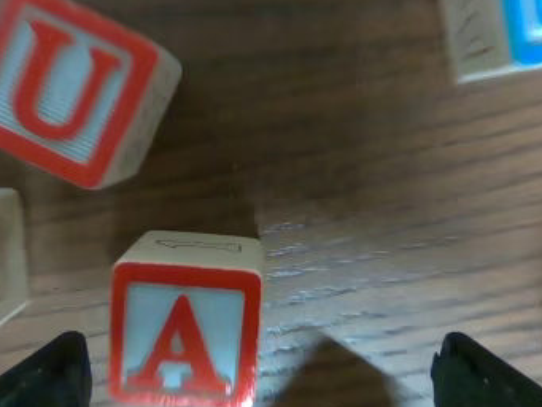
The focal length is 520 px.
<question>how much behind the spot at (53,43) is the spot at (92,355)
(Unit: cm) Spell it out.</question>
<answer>four centimetres</answer>
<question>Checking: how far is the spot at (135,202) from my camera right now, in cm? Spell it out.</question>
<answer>thirteen centimetres</answer>
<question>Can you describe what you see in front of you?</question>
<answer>Several toy letter blocks are spread out on a brown wood-grain surface, two of them showing red letters in red frames. Parts of two more blocks show at the left and top right edges. Dark gripper tips poke in at the bottom corners.</answer>
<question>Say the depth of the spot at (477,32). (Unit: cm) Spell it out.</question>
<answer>eleven centimetres</answer>
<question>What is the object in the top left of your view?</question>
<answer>It is a toy block with a red letter U on it.</answer>
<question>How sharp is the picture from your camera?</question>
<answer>Somewhat soft and blurry.</answer>
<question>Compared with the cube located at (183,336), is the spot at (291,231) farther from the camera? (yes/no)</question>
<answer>yes</answer>
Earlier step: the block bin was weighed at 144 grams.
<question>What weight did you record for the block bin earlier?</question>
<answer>The block bin weighed 144 grams.</answer>
